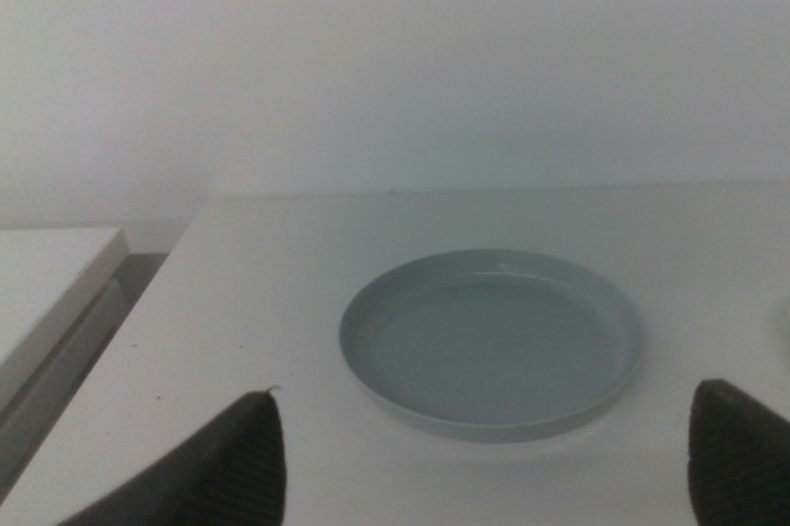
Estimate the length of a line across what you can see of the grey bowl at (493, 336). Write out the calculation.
Real size ≈ 18.0 cm
Edge pixels: (342, 345), (640, 345)
Size in pixels = 640 - 342 = 298 px
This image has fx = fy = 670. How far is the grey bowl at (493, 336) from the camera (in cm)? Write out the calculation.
Depth = focal length · real size / size in pixels = 670 · 18.0 / 298 = 40.5 cm
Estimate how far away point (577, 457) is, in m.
0.34
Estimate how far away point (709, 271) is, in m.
0.50
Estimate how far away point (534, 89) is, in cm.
58.9
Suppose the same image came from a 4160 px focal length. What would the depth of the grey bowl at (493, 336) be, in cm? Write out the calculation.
Depth = focal length · real size / size in pixels = 4160 · 18.0 / 298 = 251.3 cm
